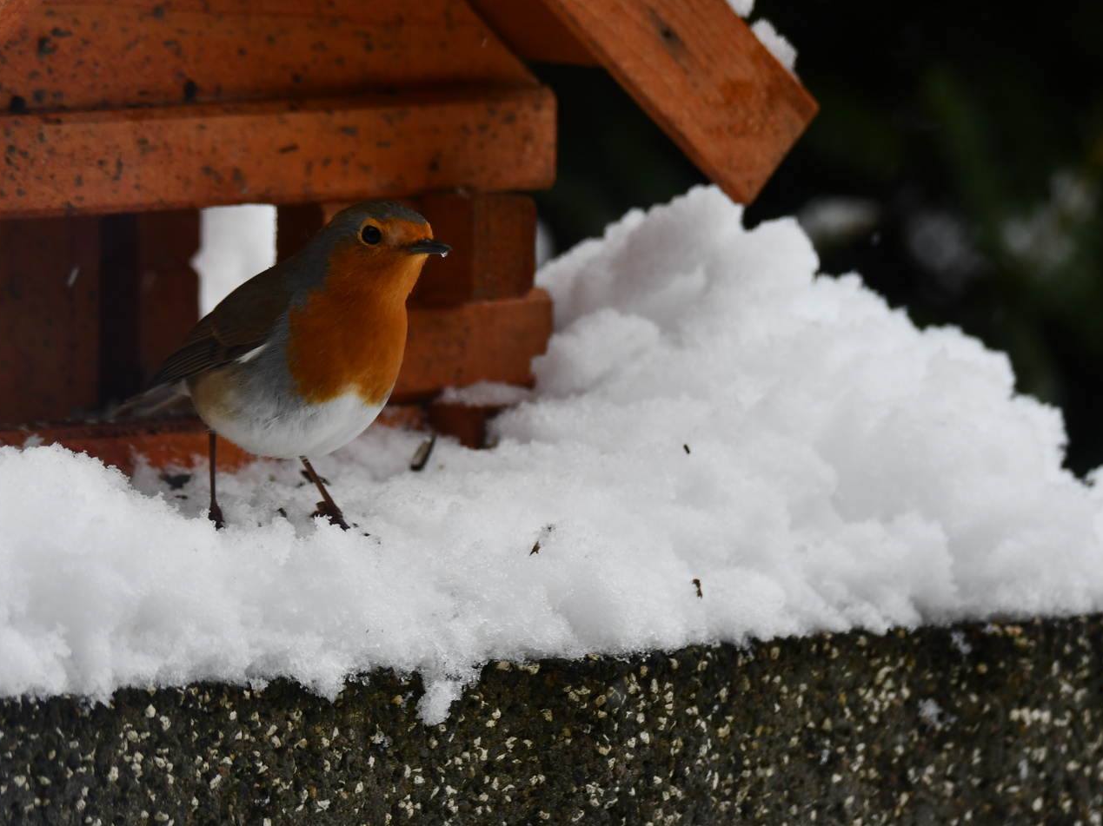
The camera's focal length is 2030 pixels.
- the robin span across: 63 millimeters
